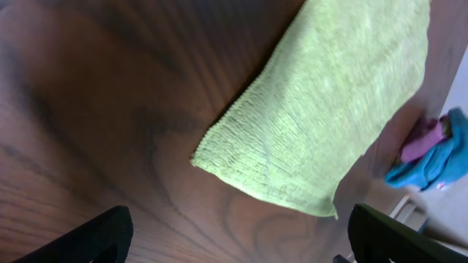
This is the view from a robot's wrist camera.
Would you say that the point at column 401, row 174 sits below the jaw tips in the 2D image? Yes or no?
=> no
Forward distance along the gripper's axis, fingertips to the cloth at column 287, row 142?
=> 13.7 cm
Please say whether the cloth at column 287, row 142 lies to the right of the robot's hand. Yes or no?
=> yes
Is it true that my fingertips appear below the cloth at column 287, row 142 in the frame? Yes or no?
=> yes
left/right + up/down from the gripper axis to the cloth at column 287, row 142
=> right by 5.2 cm / down by 4.1 cm
